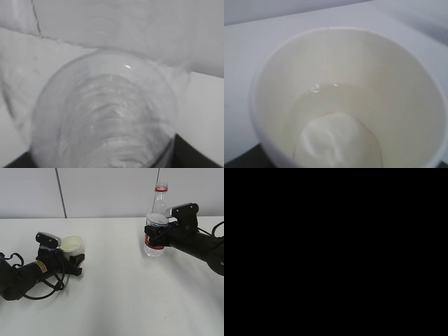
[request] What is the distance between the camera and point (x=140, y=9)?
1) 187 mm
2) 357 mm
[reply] 2)
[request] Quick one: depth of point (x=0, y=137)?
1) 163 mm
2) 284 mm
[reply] 2)
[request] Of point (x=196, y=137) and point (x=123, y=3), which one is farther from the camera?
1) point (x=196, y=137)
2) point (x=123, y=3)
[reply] 2)
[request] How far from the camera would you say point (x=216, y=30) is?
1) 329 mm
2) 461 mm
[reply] 1)
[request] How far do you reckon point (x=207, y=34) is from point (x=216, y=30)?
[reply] 13 mm.
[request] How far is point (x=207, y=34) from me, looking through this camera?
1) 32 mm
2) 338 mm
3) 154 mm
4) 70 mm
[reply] 2)
